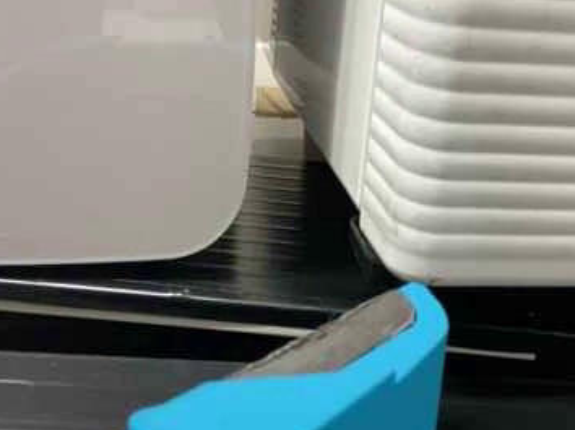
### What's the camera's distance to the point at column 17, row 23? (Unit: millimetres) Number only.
229

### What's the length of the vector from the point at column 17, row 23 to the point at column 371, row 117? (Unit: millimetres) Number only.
113

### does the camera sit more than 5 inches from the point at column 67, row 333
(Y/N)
Y

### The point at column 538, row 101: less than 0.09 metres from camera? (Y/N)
N

